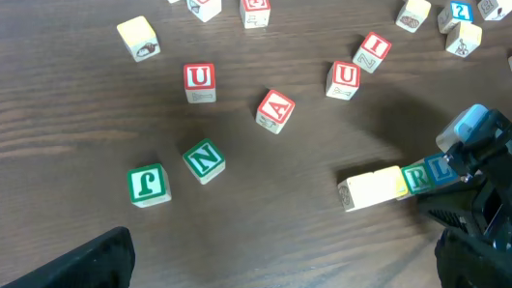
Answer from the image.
How far must the fingertips go to be at the cube in cm? Number only.
22.7
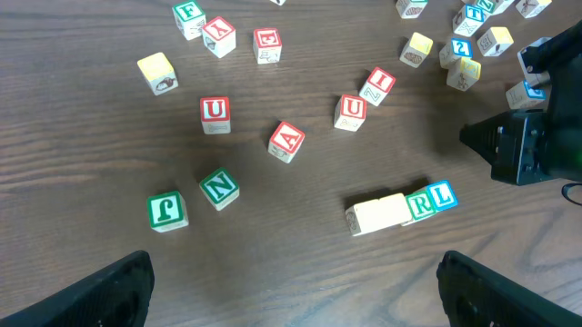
How far must the fingertips go to be at the yellow blocks located at column 377, row 215 in cm? Number only.
22.7
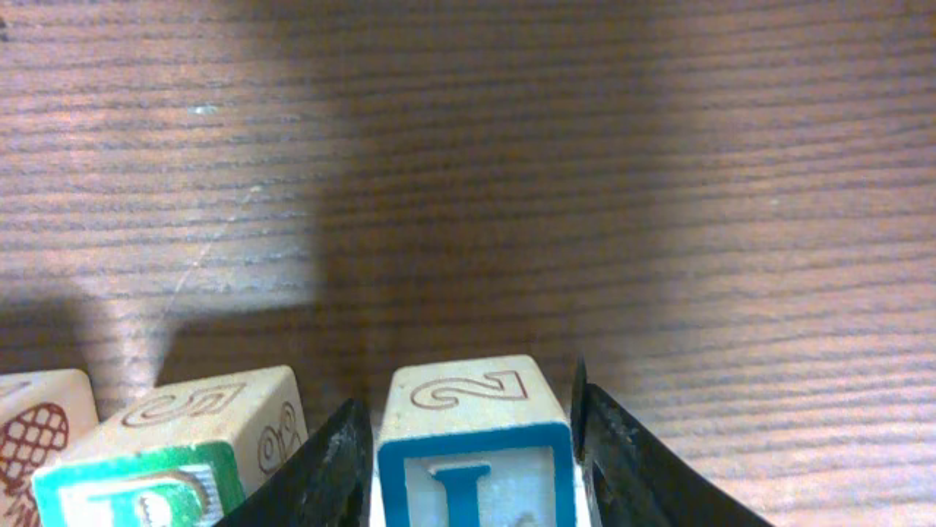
How far must the fingertips go to be at the green block located at column 161, row 461 in cm? Number only.
5.1
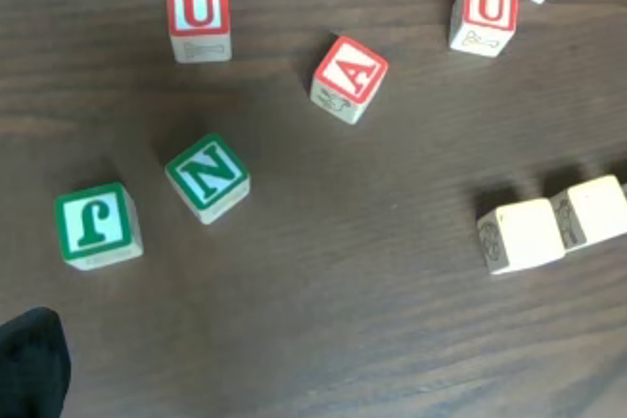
How far must the fingertips go to be at the yellow cubes in cm? Number only.
21.9
